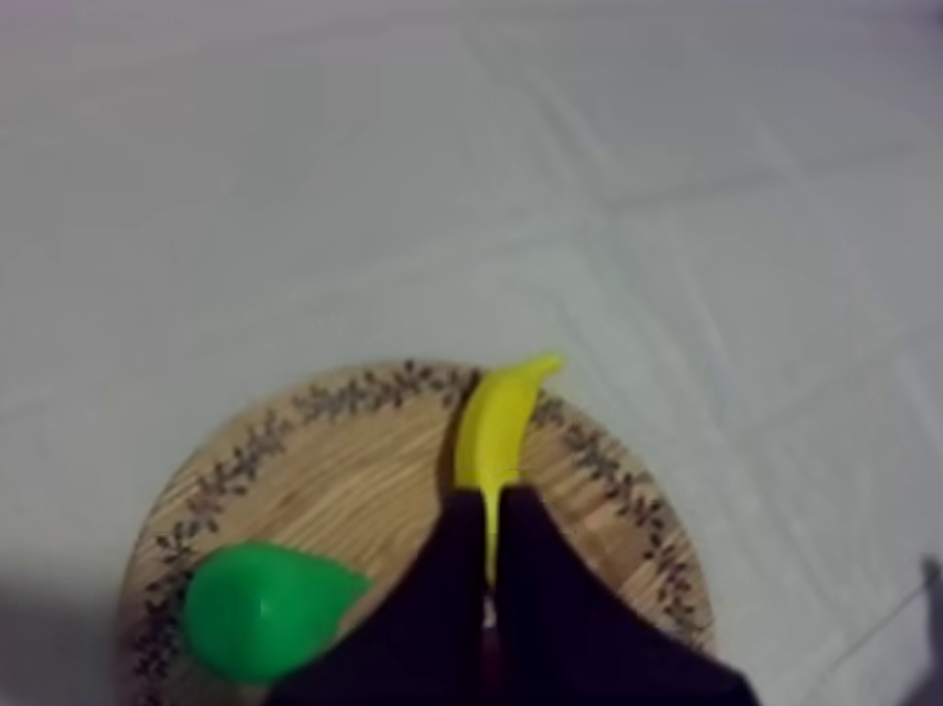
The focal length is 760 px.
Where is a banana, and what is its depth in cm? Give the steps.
Pixel: (500, 404)
Edge pixels: (456, 447), (518, 466)
Size in pixels = √((518 - 456)² + (466 - 447)²) = 65 px
Physical size ≈ 3.4 cm
Depth = focal length × physical size / size in pixels = 760 × 3.4 / 65 = 39.8 cm
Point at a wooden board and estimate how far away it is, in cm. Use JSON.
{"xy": [318, 477], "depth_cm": 39.6}
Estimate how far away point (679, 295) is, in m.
0.53
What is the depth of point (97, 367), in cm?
38.9
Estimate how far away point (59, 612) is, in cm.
33.4
